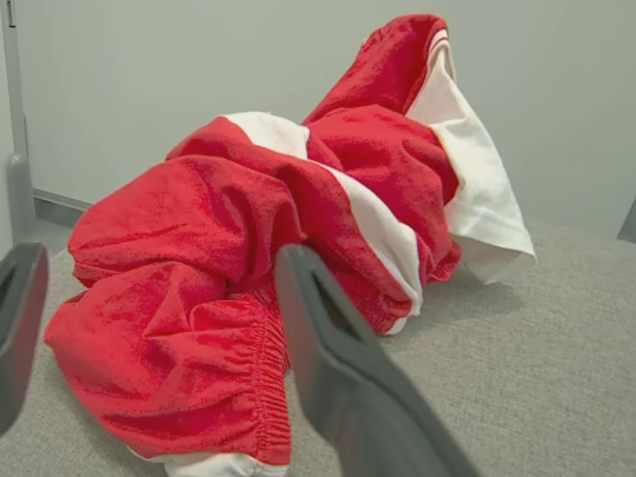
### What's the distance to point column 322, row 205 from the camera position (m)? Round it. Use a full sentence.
In camera coordinates, point column 322, row 205 has a depth of 0.29 m.

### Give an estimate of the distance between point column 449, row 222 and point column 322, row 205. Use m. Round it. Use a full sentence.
The distance of point column 449, row 222 from point column 322, row 205 is about 0.09 m.

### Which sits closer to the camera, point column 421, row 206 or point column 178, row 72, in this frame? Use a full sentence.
Comparing point column 421, row 206 and point column 178, row 72, the smaller distance from the camera belongs to point column 421, row 206.

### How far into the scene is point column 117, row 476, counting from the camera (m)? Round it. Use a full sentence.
The photo places point column 117, row 476 at a depth of 0.24 m.

